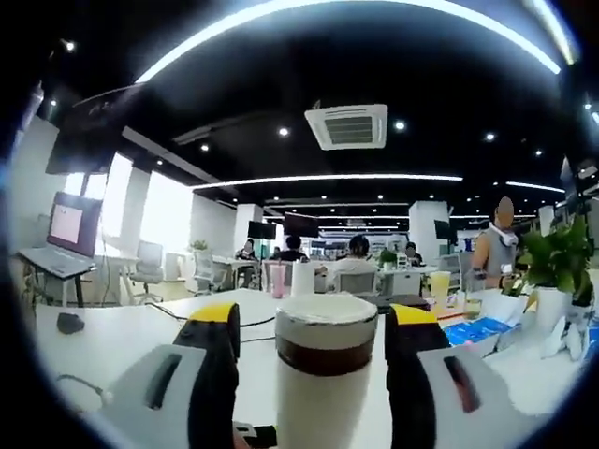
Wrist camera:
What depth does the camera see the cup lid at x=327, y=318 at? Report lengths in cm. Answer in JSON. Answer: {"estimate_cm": 8.8}
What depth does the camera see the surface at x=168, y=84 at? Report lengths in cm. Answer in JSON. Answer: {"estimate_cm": 170.0}
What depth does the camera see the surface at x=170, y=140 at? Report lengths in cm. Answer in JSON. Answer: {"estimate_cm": 301.2}
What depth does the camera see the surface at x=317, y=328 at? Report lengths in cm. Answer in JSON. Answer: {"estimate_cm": 8.3}
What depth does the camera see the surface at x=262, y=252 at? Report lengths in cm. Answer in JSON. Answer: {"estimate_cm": 382.3}
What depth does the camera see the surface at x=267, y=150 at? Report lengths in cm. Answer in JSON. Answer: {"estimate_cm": 351.9}
